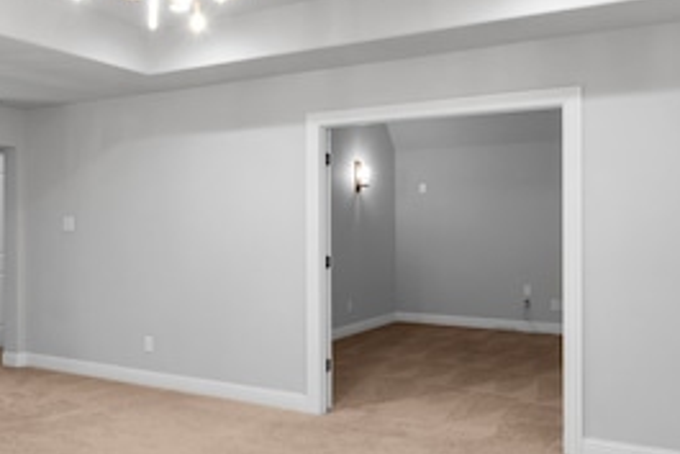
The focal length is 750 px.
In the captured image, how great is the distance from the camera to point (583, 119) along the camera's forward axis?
4.66 meters

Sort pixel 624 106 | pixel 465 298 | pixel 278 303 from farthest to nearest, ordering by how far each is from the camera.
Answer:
pixel 465 298 > pixel 278 303 > pixel 624 106

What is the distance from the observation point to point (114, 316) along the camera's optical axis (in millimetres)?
6025

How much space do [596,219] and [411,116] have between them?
1257mm

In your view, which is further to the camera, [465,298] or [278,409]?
[465,298]

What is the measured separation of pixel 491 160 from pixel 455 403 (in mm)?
4850

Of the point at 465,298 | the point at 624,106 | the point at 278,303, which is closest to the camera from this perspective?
the point at 624,106

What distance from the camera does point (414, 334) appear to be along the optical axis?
9.15 metres

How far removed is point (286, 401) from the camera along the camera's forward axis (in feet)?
17.6

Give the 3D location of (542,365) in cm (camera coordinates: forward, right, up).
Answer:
(741, 173, -125)

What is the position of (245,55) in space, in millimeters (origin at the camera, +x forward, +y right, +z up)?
(4885, -644, 1130)

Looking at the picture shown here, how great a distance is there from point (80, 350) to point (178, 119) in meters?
2.20

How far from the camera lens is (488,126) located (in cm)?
970

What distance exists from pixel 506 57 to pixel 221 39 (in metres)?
1.76

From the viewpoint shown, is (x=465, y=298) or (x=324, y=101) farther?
(x=465, y=298)

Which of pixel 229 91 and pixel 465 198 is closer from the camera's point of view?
pixel 229 91

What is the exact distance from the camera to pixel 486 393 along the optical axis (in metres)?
6.14

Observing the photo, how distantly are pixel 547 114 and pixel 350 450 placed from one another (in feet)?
19.9

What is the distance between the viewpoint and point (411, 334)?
9156mm

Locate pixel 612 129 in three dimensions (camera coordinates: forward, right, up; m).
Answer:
(4.60, 1.42, 0.54)

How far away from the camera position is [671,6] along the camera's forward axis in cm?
418

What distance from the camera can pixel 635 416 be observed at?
4.54 m

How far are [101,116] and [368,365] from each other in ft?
10.9
